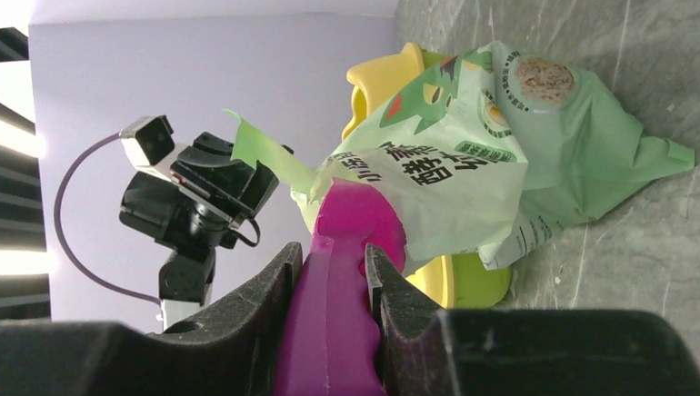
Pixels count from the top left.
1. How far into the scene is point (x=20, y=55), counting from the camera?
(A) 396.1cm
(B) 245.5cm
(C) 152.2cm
B
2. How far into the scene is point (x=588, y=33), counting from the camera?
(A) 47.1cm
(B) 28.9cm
B
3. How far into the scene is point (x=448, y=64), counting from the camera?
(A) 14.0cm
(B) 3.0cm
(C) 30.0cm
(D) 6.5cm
C
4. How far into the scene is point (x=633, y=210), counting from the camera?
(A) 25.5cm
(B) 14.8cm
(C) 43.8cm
A
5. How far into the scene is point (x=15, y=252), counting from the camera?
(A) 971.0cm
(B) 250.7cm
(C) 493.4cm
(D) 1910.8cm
B
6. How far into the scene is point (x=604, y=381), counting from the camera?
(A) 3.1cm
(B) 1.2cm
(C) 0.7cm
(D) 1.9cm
A
